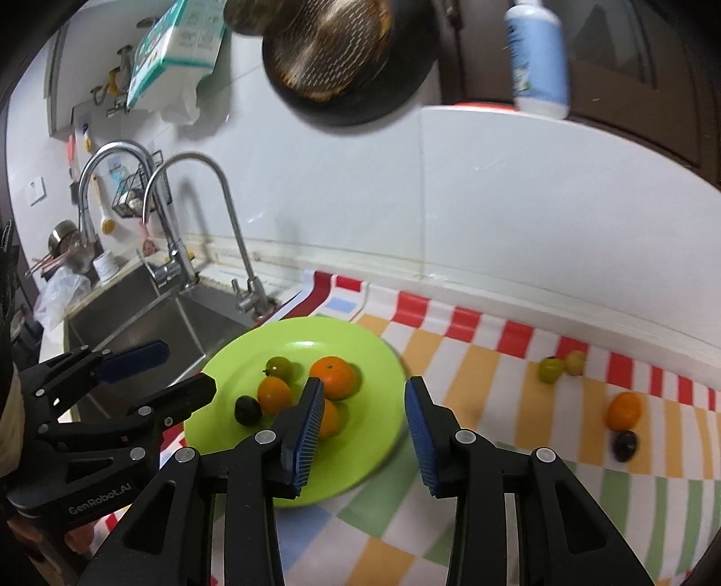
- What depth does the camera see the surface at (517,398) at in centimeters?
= 23.2
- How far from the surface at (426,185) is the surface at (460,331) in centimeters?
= 17.2
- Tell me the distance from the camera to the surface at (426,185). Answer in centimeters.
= 27.7
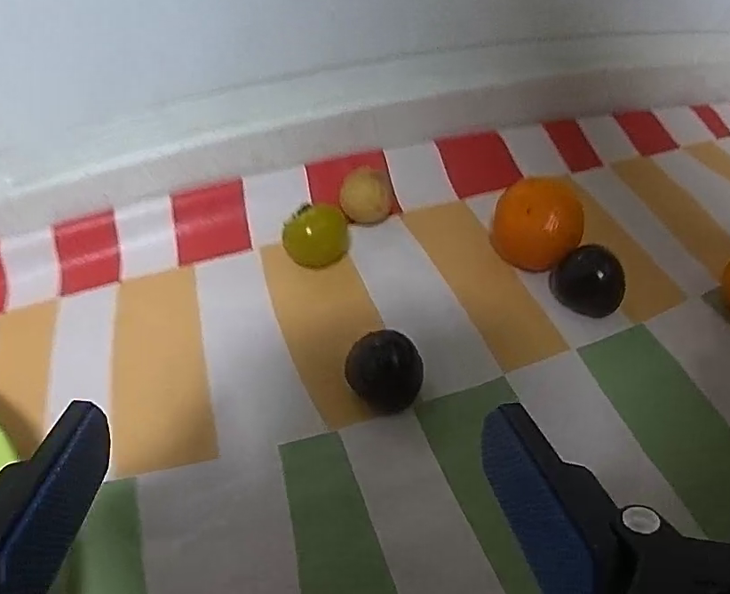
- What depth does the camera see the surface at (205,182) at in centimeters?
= 26.7
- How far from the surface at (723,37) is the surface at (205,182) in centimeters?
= 42.9
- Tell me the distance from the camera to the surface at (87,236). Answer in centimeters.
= 25.0
